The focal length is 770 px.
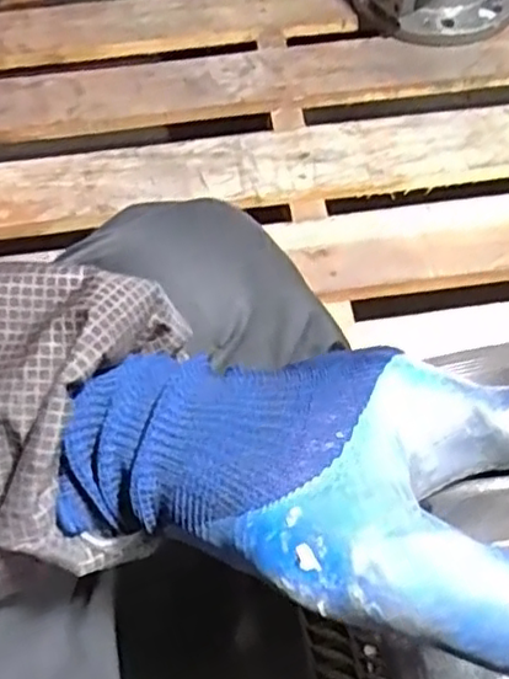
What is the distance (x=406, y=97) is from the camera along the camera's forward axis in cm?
87.9

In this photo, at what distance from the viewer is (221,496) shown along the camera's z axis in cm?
21.3

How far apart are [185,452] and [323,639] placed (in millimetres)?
314

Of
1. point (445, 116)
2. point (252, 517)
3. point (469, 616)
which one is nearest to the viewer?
point (469, 616)

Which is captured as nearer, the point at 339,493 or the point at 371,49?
the point at 339,493

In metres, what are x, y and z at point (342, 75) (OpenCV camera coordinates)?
(0.103, -0.303, 0.885)

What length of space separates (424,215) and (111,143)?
1.234 ft

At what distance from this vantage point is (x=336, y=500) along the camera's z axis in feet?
0.645

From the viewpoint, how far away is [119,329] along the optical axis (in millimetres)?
236

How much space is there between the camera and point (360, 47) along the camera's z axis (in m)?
0.907

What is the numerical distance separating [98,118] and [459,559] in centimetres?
81.1

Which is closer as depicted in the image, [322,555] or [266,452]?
[322,555]

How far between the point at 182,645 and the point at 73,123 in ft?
1.901

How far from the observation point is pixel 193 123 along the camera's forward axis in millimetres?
889

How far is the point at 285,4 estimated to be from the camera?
954 millimetres

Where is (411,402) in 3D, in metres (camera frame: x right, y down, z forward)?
(0.045, 0.018, 0.214)

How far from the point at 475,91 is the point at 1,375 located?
76.4 centimetres

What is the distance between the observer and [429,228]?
744 mm

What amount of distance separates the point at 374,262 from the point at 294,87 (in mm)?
271

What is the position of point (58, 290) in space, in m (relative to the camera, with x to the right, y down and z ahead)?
(-0.061, -0.015, 0.250)

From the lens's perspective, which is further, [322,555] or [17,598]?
[17,598]

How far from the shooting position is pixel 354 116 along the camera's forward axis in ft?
2.870

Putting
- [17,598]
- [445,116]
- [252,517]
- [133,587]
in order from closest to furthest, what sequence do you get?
[252,517] → [17,598] → [133,587] → [445,116]
